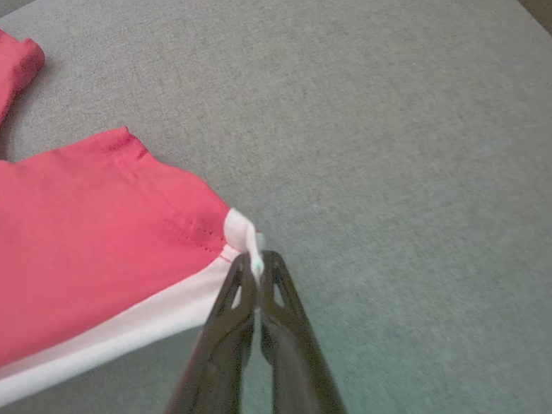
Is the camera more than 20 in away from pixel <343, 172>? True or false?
False.
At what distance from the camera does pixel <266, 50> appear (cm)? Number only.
25.0
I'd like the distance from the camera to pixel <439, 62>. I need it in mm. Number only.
233
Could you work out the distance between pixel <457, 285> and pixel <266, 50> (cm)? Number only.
19.1
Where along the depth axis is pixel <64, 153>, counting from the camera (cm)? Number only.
22.1
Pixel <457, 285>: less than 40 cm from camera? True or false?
True.
